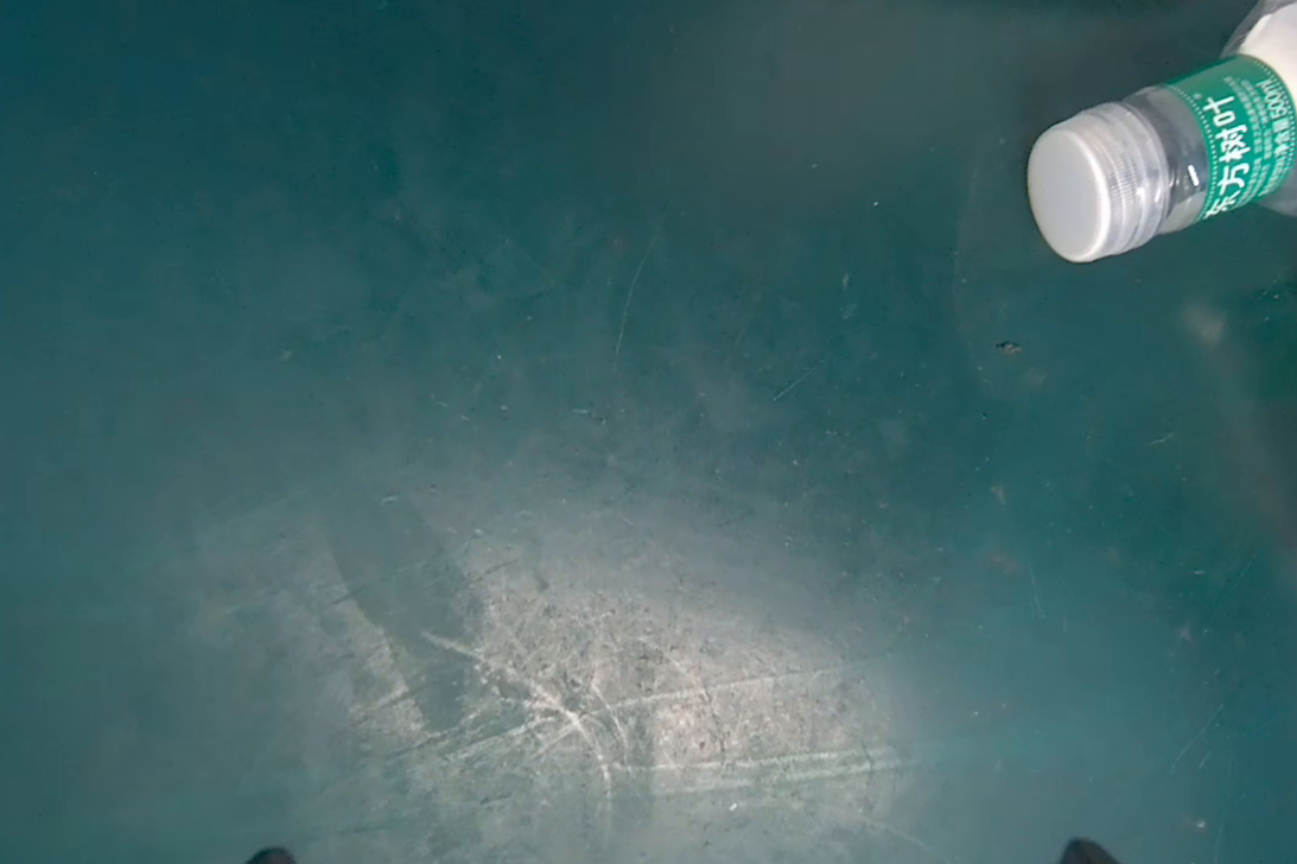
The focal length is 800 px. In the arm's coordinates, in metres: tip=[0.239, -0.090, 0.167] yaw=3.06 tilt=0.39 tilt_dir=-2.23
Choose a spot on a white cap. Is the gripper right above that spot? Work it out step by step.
White cap: at (1095, 160)
Where the gripper would land: (567, 490)
Gap right in the picture: about 0.146 m
Gap up in the picture: about 0.090 m
Picture right, in the arm's axes = (cos(yaw), sin(yaw)) = (cos(3.06), sin(3.06)) = (-0.997, 0.082)
Picture up, in the arm's axes = (-sin(yaw), cos(yaw)) = (-0.082, -0.997)
Move = gap right * picture right + gap up * picture up = 0.146 * (-0.997, 0.082) + 0.090 * (-0.082, -0.997) = (-0.153, -0.078) m
Target = tip + move = (0.239, -0.090) + (-0.153, -0.078) = (0.086, -0.168) m
Distance to move = sqrt((-0.153)^2 + (-0.078)^2) = 0.172 m
Lined up (within 0.02 m)? 0.172 >= 0.02, so no
